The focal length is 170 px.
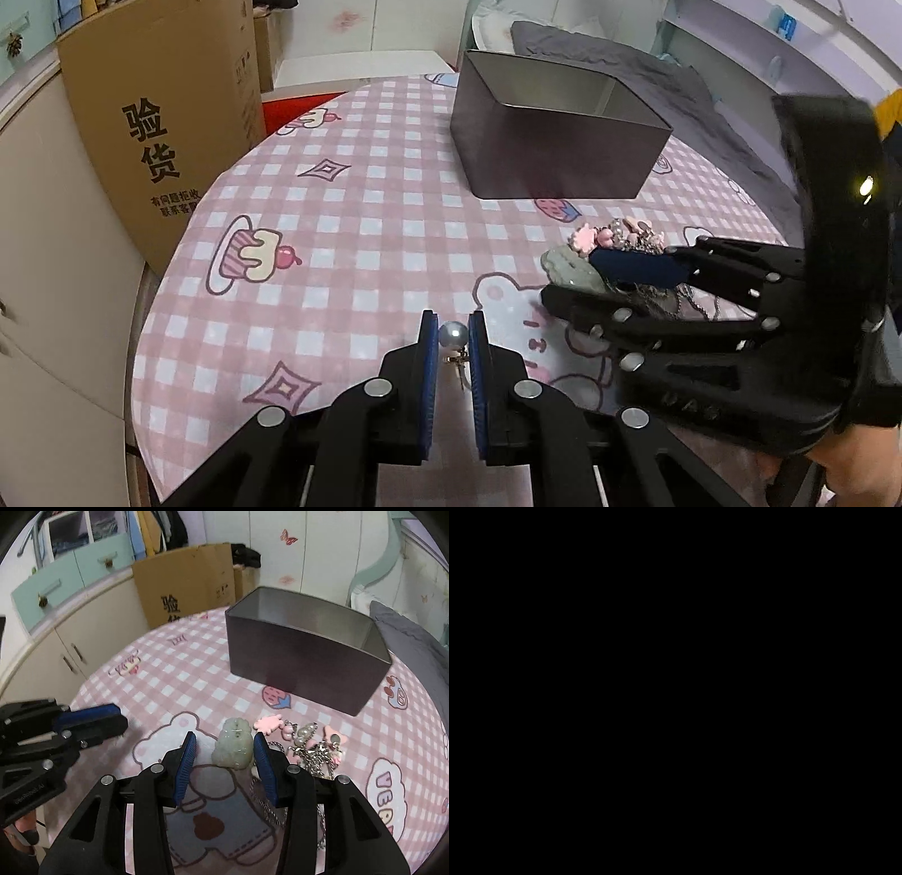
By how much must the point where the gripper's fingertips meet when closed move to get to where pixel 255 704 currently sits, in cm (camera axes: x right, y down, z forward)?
(2.7, -2.7, 2.2)

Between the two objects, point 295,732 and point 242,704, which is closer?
point 295,732

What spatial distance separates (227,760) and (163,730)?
0.203ft

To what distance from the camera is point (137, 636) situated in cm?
89.1

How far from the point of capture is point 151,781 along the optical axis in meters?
0.065

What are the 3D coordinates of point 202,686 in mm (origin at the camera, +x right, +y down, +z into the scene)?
(-21, -8, 171)

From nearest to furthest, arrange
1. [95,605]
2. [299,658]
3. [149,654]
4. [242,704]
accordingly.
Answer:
[299,658] → [242,704] → [149,654] → [95,605]

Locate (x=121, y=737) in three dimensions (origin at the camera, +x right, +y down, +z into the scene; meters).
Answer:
(-0.095, 0.041, 0.139)

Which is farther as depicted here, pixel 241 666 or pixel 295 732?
pixel 241 666

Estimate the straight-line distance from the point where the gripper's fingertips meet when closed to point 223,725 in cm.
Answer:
1.6

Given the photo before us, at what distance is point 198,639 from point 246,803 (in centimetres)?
19.8

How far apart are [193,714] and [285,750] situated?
83 mm

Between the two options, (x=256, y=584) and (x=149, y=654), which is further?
(x=256, y=584)

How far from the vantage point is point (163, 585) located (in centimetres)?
67.7

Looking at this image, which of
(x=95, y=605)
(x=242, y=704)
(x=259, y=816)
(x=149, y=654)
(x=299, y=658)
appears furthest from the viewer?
(x=95, y=605)

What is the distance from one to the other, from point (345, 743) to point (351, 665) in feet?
0.214

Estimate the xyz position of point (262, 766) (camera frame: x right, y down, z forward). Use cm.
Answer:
(2.2, 4.1, 9.1)

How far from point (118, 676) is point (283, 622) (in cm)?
22.1

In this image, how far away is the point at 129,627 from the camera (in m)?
0.819

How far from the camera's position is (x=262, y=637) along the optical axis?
12.7cm

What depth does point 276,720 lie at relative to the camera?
13.2cm

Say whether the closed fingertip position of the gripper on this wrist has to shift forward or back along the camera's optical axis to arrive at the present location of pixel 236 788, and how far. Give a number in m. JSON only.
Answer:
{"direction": "back", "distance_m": 0.022}

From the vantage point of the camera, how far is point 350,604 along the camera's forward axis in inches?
33.91

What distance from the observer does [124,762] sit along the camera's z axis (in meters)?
0.122

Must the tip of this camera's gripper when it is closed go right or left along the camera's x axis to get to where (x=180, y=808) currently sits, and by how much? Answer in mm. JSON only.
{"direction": "left", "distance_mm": 31}

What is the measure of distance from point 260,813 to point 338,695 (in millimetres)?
112

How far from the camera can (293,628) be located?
108mm
